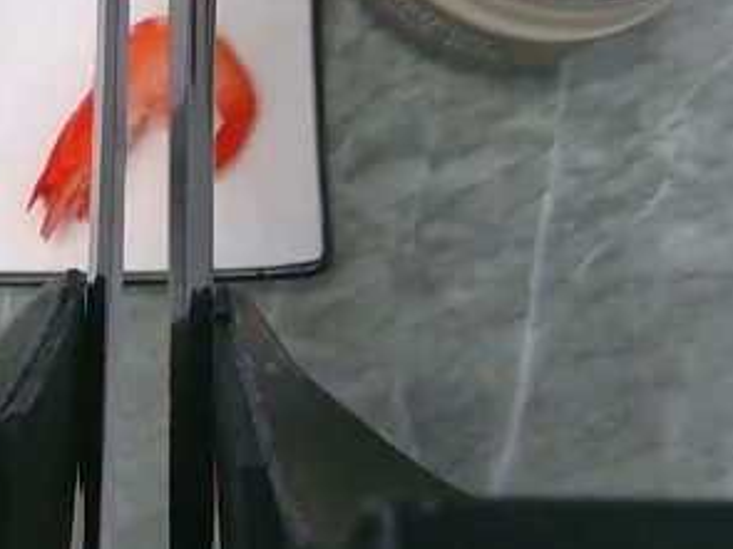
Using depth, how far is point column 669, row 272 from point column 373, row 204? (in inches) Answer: 3.8
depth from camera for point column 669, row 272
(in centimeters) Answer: 32.6
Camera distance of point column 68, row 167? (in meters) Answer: 0.252
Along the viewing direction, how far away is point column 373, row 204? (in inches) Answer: 11.8
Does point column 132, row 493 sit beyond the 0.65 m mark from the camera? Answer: no
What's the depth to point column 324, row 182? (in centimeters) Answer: 27.2
